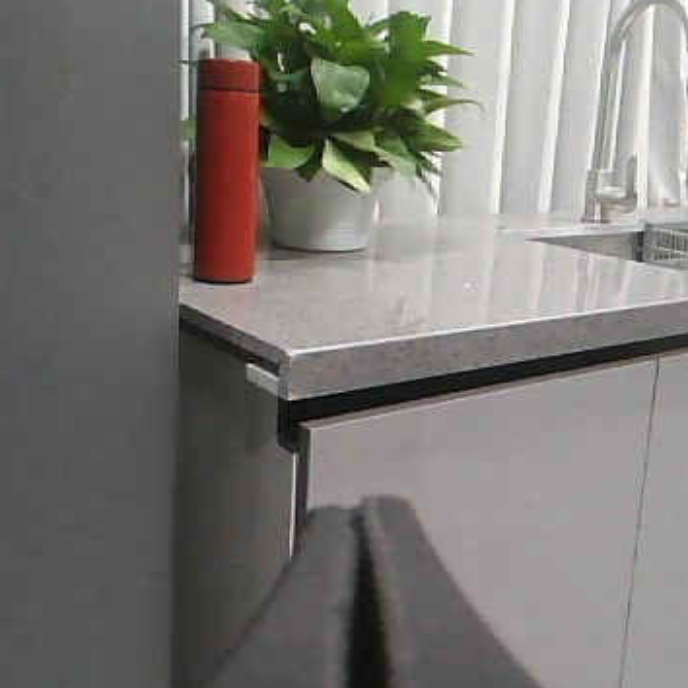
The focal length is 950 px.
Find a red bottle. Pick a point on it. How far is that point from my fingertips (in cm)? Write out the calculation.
Where the fingertips would meet: pixel (366, 560), depth ≈ 11.7 cm
Red bottle: pixel (226, 177), depth ≈ 102.0 cm
Ahead = object depth − fingertip depth = 102.0 − 11.7 = 90.3 cm
Right of the fingertips ≈ -14.6 cm
Down from the fingertips ≈ -16.6 cm
Distance = √(ahead² + right² + down²) = √(90.3² + (-14.6)² + (-16.6)²) = 93.0 cm
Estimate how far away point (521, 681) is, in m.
0.076
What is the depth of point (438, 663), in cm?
7.8
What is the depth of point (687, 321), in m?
1.104
